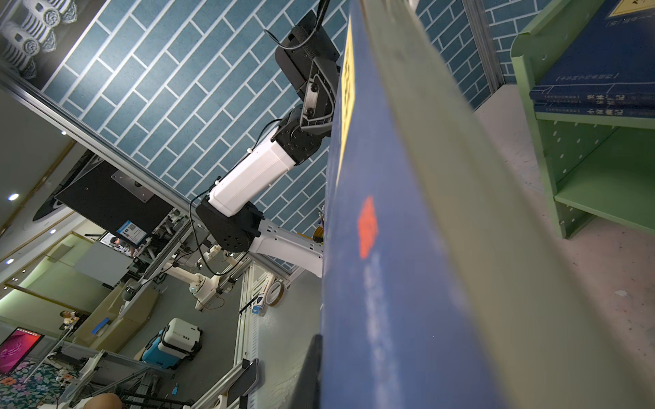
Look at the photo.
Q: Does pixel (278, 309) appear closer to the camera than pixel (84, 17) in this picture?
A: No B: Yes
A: A
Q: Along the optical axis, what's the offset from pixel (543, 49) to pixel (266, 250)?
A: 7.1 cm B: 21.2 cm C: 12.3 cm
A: B
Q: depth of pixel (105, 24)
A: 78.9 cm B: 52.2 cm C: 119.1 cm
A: B
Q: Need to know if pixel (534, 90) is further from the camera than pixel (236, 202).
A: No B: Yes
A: A
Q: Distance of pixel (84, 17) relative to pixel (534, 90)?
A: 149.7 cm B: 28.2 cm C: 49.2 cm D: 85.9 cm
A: D
